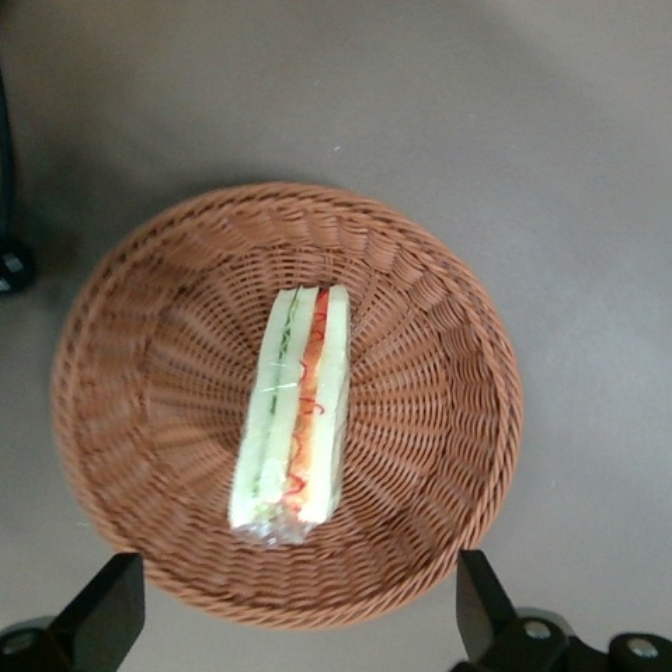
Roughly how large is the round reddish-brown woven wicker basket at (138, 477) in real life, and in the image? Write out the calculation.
Real size ≈ 28.8 cm
Edge pixels: (97, 270), (477, 541)
Size in the image = √((477 − 97)² + (541 − 270)²) = 467 px
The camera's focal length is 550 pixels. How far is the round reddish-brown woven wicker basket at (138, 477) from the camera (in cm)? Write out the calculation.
Distance = focal length × real size / size in the image = 550 × 28.8 / 467 = 33.9 cm
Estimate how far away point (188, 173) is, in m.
0.36
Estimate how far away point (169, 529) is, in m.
0.38
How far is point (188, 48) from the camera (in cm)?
34.3
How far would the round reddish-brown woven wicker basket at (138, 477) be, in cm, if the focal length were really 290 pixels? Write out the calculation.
Distance = focal length × real size / size in the image = 290 × 28.8 / 467 = 17.9 cm
